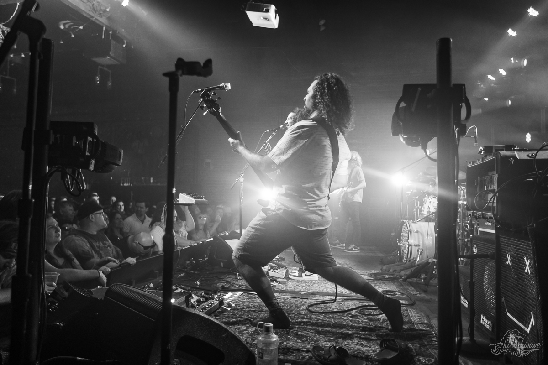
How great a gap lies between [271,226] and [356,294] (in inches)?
70.5

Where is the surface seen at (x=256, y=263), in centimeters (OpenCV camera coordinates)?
(-12, 57, 241)

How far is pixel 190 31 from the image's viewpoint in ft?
23.7

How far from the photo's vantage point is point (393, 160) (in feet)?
28.5

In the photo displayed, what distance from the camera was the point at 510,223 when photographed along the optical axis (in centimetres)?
201

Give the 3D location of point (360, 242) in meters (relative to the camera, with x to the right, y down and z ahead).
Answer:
(1.87, 1.30, 7.45)

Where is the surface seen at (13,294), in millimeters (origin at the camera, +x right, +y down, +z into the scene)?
(-910, 389, 1192)

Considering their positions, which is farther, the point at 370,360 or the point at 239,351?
the point at 370,360

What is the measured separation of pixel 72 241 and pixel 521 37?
7.97 m

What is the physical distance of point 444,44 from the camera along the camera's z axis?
1.35 m

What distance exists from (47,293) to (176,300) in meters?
0.91

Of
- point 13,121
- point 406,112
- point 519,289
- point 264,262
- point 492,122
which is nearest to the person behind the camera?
point 406,112

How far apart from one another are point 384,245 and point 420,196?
1.96 m

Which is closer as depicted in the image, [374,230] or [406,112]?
[406,112]

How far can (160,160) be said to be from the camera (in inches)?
397

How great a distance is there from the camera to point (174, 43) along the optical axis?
7.67m

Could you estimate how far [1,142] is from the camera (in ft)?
35.9

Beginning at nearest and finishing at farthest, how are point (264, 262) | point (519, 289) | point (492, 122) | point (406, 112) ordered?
point (406, 112), point (519, 289), point (264, 262), point (492, 122)

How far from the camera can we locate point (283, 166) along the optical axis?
8.16 feet

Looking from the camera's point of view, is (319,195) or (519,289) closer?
(519,289)

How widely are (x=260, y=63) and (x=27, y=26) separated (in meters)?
7.93

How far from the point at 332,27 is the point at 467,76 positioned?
12.7 ft

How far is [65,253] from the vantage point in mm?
3553
